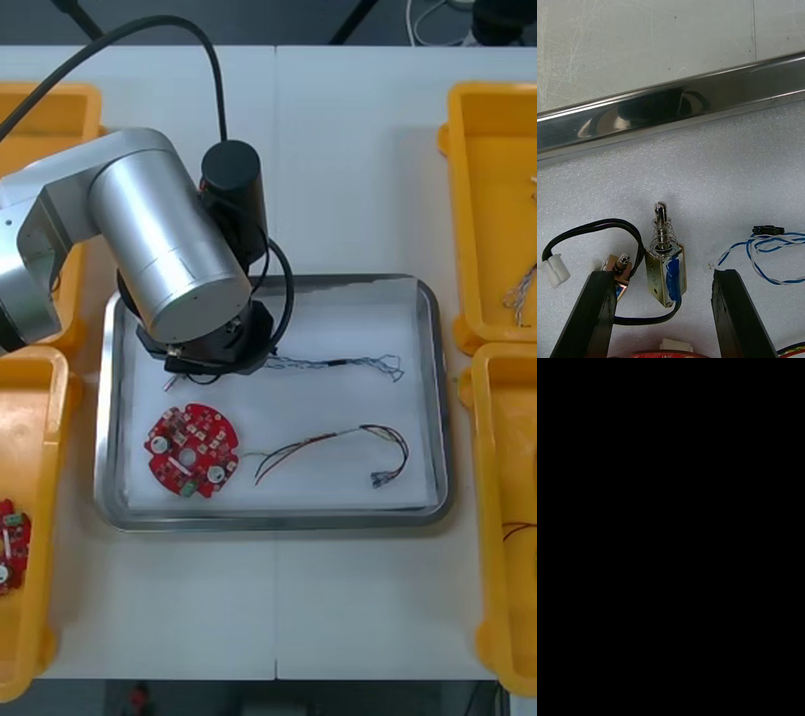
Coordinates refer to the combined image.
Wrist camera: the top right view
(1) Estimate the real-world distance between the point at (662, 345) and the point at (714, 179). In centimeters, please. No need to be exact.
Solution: It comes to 11 centimeters.
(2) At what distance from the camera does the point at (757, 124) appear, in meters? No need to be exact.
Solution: Estimated at 0.10 meters.
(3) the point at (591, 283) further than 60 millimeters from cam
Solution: yes
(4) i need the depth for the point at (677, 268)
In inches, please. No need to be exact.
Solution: Depth: 4 inches.
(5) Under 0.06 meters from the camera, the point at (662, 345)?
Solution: no
